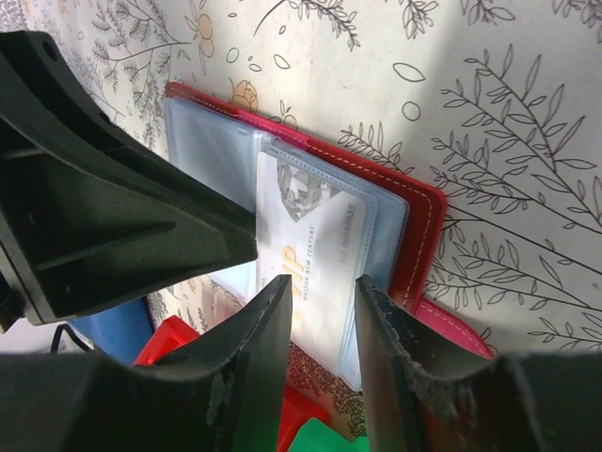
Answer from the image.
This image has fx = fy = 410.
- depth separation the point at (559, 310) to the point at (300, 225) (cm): 5.2
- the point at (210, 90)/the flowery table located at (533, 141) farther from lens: point at (210, 90)
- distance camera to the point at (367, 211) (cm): 13.5
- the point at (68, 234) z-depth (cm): 15.9
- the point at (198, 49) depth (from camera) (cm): 19.2
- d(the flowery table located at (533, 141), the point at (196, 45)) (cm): 15.5
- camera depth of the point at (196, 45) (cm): 19.2
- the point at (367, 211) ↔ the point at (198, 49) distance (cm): 11.8
